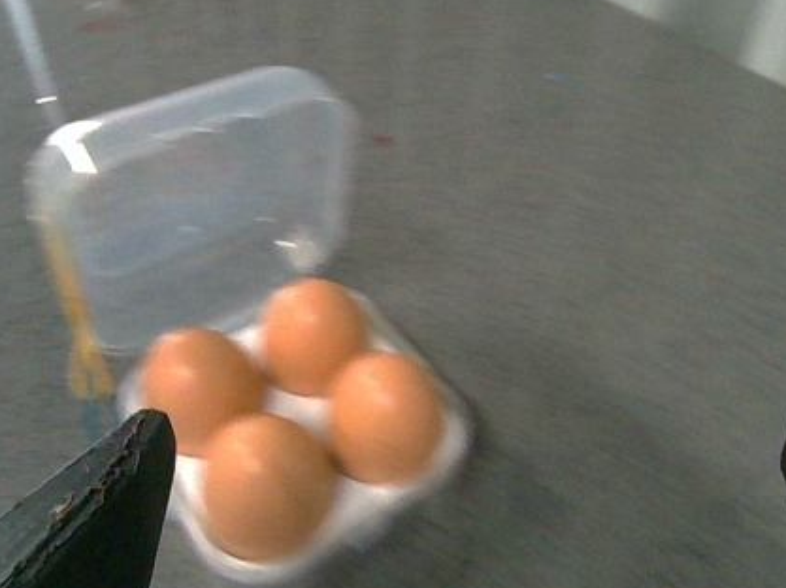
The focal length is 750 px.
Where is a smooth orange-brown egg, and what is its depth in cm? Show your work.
Location: (313, 325)
Endpoints: (271, 374), (346, 292)
Apparent span = √((346 − 271)² + (374 − 292)²) = 111 px
True span ≈ 4.0 cm
Depth = focal length × true span ÷ apparent span = 750 × 4.0 ÷ 111 = 27.0 cm
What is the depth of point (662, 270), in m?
0.387
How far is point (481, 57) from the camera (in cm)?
56.4
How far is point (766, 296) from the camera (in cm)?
37.1
